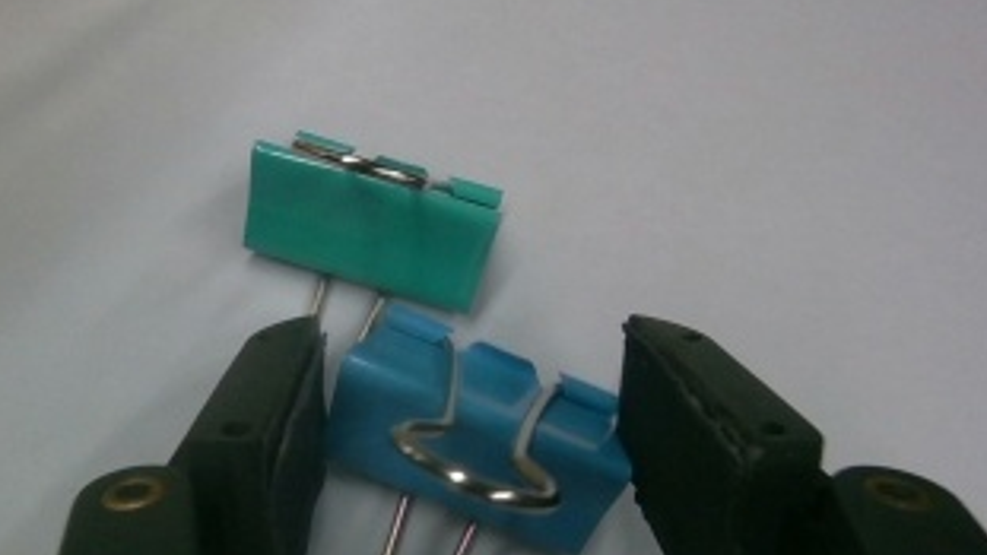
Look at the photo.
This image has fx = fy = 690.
Operator: Depth estimate for the green binder clip located at (x=353, y=214), please.
Options: 0.12 m | 0.07 m
Robot: 0.12 m
Operator: What distance separates the green binder clip located at (x=353, y=214) from the blue clip located at (x=407, y=382)? In metres, please.
Robot: 0.04 m.
Operator: Ignore everything else; how wide is the green binder clip located at (x=353, y=214)? In metres, please.
Robot: 0.02 m.
Operator: The length of the green binder clip located at (x=353, y=214) is what?
Options: 0.07 m | 0.04 m | 0.02 m | 0.01 m
Robot: 0.04 m
